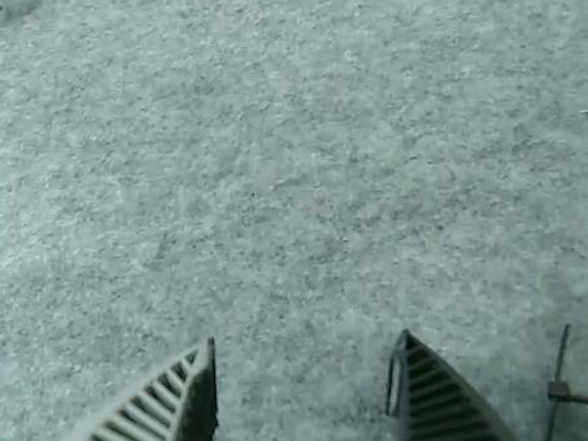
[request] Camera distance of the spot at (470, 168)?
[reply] 23.7 cm
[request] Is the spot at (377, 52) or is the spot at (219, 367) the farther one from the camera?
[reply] the spot at (377, 52)
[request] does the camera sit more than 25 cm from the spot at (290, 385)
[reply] nope
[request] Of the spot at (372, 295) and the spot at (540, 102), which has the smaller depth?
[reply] the spot at (372, 295)
